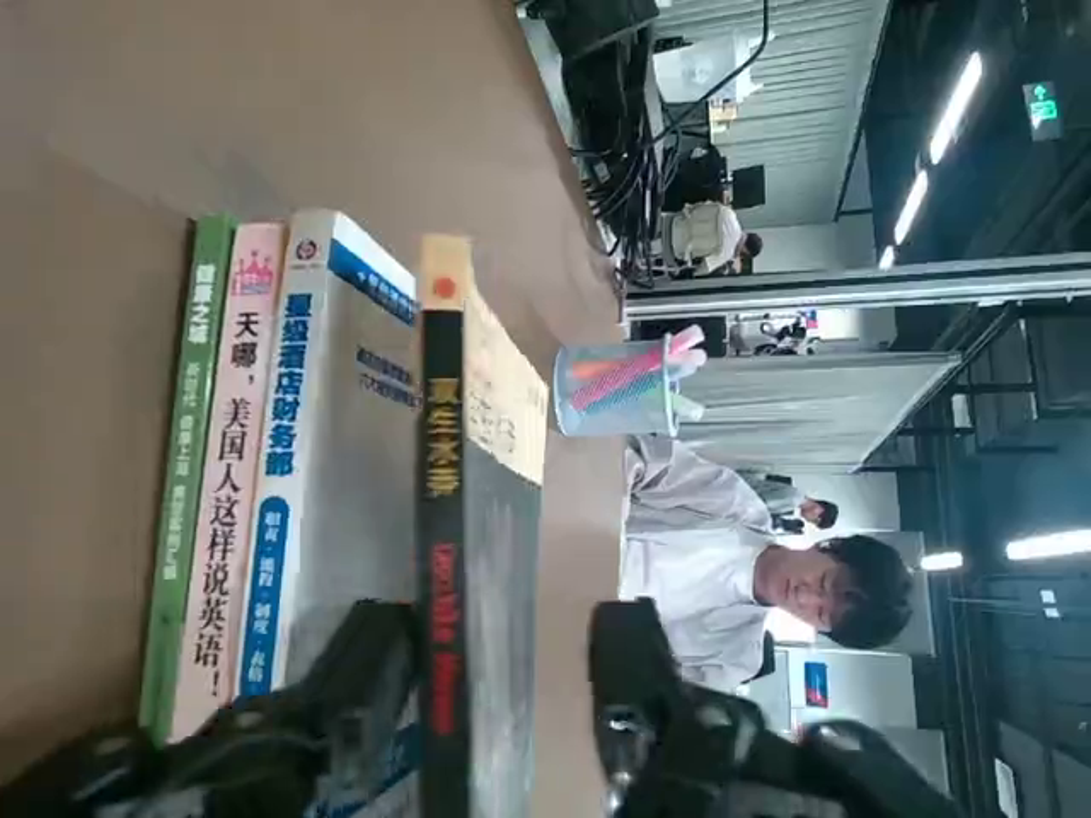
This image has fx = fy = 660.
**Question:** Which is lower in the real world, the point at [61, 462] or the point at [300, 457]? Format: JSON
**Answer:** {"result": "point at [61, 462]"}

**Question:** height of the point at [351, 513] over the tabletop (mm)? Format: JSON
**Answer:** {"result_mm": 45}

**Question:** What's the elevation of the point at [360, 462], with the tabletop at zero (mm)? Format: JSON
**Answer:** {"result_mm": 46}

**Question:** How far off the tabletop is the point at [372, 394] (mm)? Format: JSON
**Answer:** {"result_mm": 46}

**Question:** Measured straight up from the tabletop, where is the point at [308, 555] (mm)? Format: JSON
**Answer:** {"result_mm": 45}

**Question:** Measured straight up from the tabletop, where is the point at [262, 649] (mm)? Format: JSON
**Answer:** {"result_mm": 38}

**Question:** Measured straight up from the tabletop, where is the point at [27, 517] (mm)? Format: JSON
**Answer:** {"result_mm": 0}

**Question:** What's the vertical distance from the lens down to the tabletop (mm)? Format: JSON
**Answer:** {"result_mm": 153}

